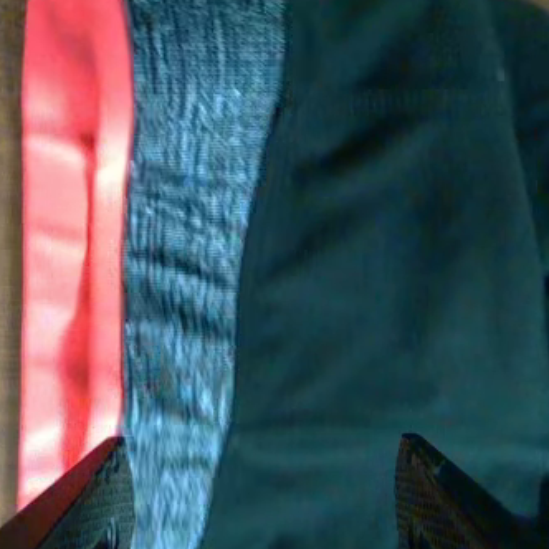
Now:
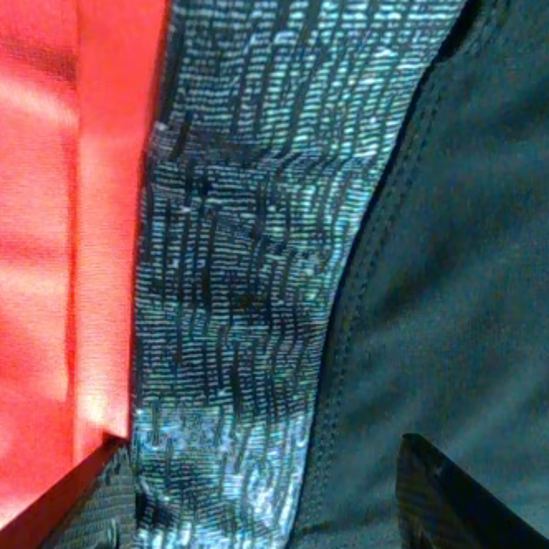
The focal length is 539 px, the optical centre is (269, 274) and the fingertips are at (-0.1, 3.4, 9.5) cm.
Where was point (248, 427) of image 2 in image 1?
[192, 345]
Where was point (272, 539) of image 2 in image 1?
[213, 430]
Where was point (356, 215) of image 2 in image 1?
[243, 214]
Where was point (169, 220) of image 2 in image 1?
[139, 216]
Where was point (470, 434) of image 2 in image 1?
[342, 368]
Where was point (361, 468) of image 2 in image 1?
[270, 383]
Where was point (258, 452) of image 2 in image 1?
[200, 363]
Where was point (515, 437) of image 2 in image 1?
[376, 373]
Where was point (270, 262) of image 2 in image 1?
[196, 241]
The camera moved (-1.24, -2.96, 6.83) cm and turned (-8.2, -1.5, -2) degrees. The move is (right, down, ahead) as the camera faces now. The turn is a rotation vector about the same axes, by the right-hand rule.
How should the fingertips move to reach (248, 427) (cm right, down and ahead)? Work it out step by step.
Same point in image 1: (192, 345)
Lens distortion: small
Without the rotation = (192, 345) rotated by (8.2, 1.5, 2) degrees = (206, 265)
Parallax in y = 265 - 427 = -162 px
Pixels from centre = 265 - 274 = -9 px
Depth = (focal length * move down - pixels from centre * move ahead) / parallax = (539 * (-2.96) - (-9) * 6.83) / (-162) = (-1595.44 - (-61.47)) / (-162) = -1533.97 / (-162) = 9.5 cm
Right of the camera = (x - centre x) * depth / focal length = (248 - 269) * 9.5 / 539 = -0.4 cm
Down from the camera = (y - centre y) * depth / focal length = (427 - 274) * 9.5 / 539 = 2.7 cm
From the fingertips = (right, down, depth) - fingertips = (-0.4, 2.7, 9.5) - (-0.1, 3.4, 9.5) = (-0.3, -0.7, 0.0) cm
Would the fingertips close on that exact spot? yes
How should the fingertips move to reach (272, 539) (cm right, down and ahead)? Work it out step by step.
Same point in image 1: (213, 430)
Lens distortion: small
Without the rotation = (213, 430) rotated by (8.2, 1.5, 2) degrees = (225, 347)
Parallax in y = 347 - 539 = -192 px
Pixels from centre = 347 - 274 = 73 px
Depth = (focal length * move down - pixels from centre * move ahead) / parallax = (539 * (-2.96) - 73 * 6.83) / (-192) = (-1595.44 - 498.59) / (-192) = -2094.03 / (-192) = 10.9 cm
Right of the camera = (x - centre x) * depth / focal length = (272 - 269) * 10.9 / 539 = 0.1 cm
Down from the camera = (y - centre y) * depth / focal length = (539 - 274) * 10.9 / 539 = 5.4 cm
From the fingertips = (right, down, depth) - fingertips = (0.1, 5.4, 10.9) - (-0.1, 3.4, 9.5) = (0.2, 2.0, 1.4) cm
Would the fingertips close on that exact spot? no
